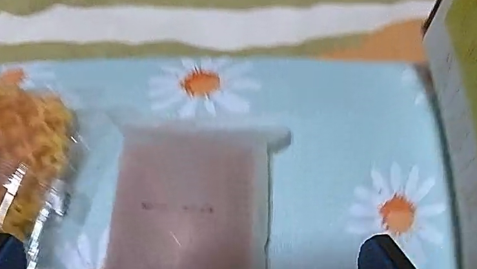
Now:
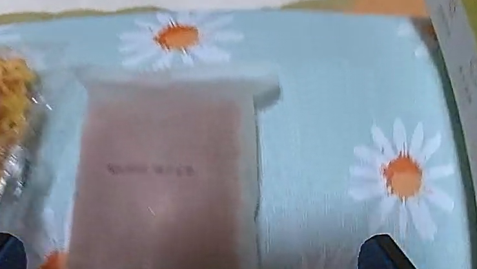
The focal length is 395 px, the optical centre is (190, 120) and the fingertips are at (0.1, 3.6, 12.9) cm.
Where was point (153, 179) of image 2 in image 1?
[179, 214]
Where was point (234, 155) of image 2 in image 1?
[249, 194]
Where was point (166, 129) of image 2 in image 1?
[191, 171]
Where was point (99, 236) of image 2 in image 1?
[131, 262]
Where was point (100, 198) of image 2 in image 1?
[132, 229]
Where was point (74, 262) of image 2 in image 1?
out of view
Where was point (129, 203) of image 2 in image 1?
[157, 234]
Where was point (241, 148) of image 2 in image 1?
[255, 188]
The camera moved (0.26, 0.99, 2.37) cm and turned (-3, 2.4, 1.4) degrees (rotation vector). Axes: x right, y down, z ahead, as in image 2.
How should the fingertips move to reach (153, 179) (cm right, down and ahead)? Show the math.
Match in image 1: (179, 214)
Lens distortion: too large to triangulate
Depth by eye: about 12.8 cm
Right of the camera = (x - centre x) * depth / focal length = (153 - 190) * 12.8 / 395 = -1.2 cm
Down from the camera = (y - centre y) * depth / focal length = (179 - 120) * 12.8 / 395 = 1.9 cm
Offset = (right, down, depth) - fingertips = (-1.2, 1.9, 12.8) - (0.1, 3.6, 12.9) = (-1.3, -1.7, -0.1) cm
Is that point where the fingertips would close? maybe
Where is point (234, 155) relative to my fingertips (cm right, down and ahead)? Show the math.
Match in image 1: (249, 194)
Lens distortion: too large to triangulate
Depth by eye: about 13.1 cm
Right of the camera = (x - centre x) * depth / focal length = (234 - 190) * 13.1 / 395 = 1.5 cm
Down from the camera = (y - centre y) * depth / focal length = (155 - 120) * 13.1 / 395 = 1.2 cm
Offset = (right, down, depth) - fingertips = (1.5, 1.2, 13.1) - (0.1, 3.6, 12.9) = (1.4, -2.4, 0.2) cm
Is that point where the fingertips would close? no
